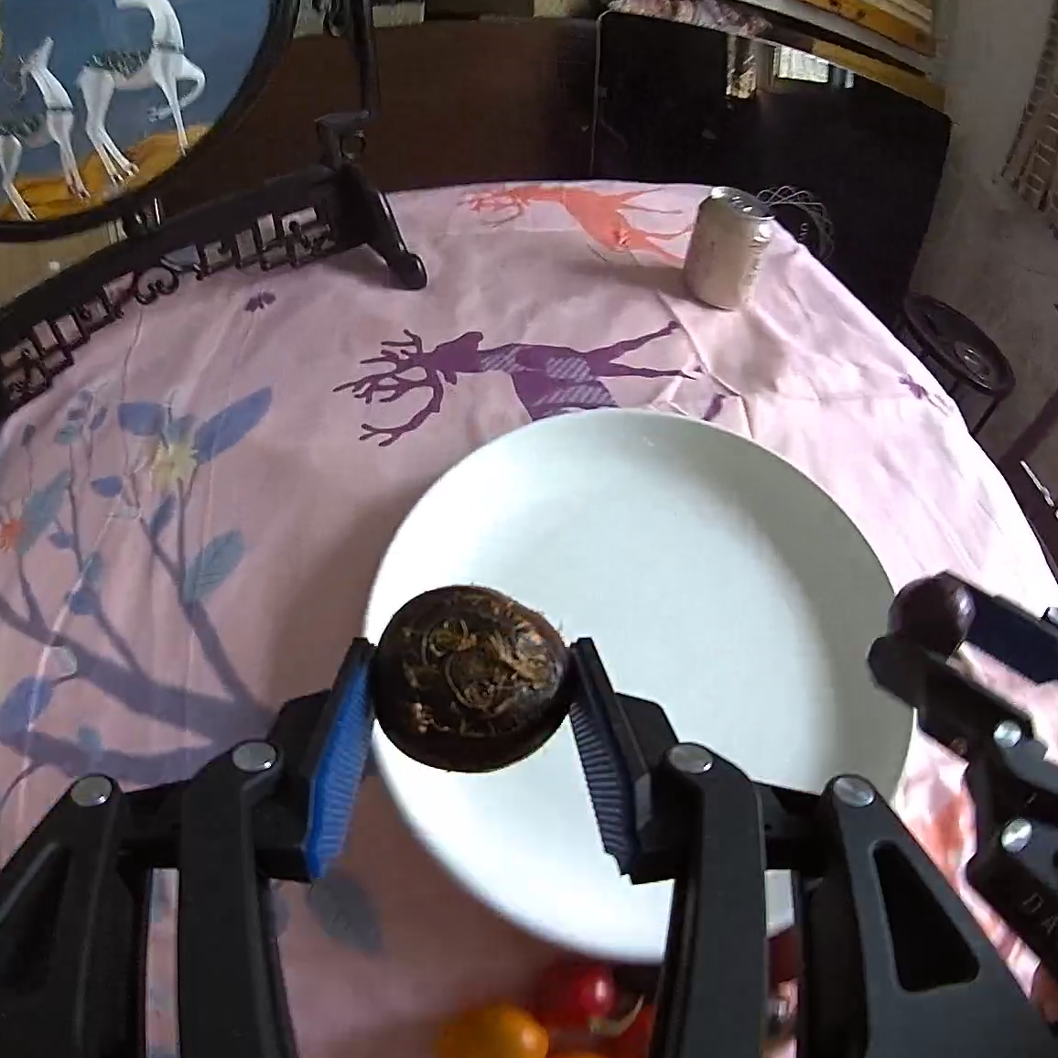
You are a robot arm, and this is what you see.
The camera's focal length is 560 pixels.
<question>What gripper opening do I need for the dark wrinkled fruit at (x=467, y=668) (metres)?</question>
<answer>approx. 0.039 metres</answer>
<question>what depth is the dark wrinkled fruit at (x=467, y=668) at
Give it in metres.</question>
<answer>approx. 0.106 metres</answer>
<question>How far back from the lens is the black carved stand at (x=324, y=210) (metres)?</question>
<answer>approx. 0.401 metres</answer>
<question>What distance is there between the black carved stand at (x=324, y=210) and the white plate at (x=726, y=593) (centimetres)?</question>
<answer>approx. 40.2 centimetres</answer>
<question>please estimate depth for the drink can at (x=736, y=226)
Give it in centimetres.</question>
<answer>approx. 35.2 centimetres</answer>
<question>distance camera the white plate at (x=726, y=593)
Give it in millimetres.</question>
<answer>approx. 256 millimetres</answer>
